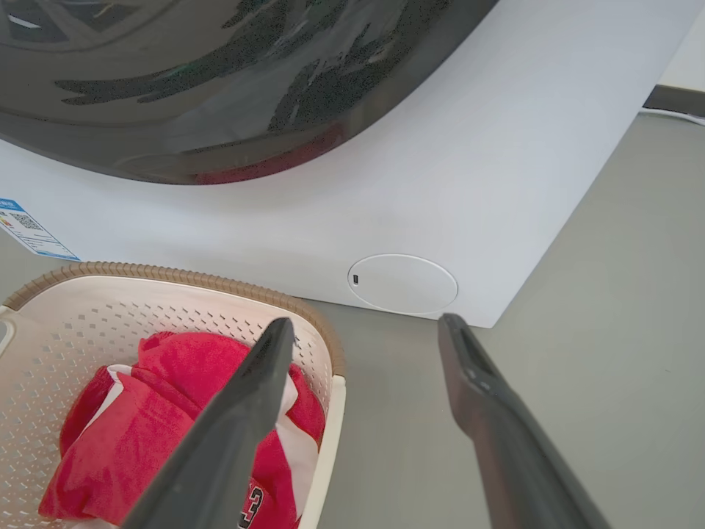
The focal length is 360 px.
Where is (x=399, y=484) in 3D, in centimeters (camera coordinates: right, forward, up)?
(4.4, 33.3, -20.7)

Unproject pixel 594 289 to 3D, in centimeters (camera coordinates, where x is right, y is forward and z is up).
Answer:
(30.4, 44.1, -3.1)

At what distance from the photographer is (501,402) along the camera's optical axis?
0.236 ft

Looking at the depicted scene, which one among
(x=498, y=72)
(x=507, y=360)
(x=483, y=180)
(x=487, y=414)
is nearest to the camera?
(x=487, y=414)

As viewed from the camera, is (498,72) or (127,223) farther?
(127,223)

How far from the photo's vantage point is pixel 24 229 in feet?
1.384

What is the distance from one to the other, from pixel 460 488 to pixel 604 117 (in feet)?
1.061

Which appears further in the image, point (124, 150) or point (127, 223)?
point (127, 223)

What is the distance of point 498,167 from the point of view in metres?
0.217

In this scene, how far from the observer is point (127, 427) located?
0.954 feet

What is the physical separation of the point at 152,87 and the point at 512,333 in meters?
0.405

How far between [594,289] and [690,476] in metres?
0.210

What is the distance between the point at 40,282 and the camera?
293mm

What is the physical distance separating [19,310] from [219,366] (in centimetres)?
16.7

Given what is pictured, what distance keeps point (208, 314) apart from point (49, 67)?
20.8 cm

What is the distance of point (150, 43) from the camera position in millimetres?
170

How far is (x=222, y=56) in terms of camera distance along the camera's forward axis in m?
0.161

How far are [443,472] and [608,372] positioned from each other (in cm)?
21.6

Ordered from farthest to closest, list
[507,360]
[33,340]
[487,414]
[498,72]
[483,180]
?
[507,360], [33,340], [483,180], [498,72], [487,414]

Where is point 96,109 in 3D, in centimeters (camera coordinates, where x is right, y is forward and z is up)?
(-14.5, 20.0, 8.7)

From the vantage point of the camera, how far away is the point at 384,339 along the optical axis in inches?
16.12

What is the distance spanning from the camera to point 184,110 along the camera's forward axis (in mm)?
186

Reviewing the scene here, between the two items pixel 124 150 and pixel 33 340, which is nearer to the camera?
pixel 124 150
